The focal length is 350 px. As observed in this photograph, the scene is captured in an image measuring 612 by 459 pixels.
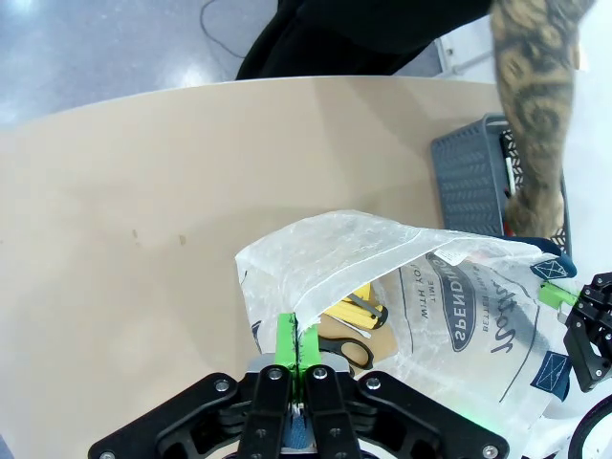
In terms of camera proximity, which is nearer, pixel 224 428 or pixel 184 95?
pixel 224 428

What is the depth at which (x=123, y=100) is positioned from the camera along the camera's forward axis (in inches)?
14.47

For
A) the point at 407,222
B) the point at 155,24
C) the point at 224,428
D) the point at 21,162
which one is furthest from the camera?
the point at 155,24

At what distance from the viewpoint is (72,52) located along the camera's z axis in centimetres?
105.5

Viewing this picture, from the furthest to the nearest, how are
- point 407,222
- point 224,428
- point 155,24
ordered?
point 155,24 > point 407,222 > point 224,428

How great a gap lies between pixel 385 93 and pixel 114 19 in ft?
4.26

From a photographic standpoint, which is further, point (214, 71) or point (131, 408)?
point (214, 71)

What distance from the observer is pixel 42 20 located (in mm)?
988

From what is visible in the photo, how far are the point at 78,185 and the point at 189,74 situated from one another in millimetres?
1064

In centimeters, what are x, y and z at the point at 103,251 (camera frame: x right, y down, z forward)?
(-23.1, 1.8, 36.7)

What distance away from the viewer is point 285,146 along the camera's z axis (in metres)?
0.45

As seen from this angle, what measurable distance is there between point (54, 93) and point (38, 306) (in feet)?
3.78

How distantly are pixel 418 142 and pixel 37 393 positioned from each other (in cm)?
66.7

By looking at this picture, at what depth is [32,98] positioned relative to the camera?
100.1 cm

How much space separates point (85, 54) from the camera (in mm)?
1078

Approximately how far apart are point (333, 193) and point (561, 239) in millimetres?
390

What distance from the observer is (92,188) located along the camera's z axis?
14.19 inches

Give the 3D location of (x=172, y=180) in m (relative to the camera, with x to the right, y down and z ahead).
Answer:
(-0.152, -0.069, 0.397)

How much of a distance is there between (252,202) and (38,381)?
14.62 inches

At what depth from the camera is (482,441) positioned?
6.9 centimetres

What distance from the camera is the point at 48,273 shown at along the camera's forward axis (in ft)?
1.11

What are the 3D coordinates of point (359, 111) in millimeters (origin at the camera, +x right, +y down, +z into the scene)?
(89, -185, 483)
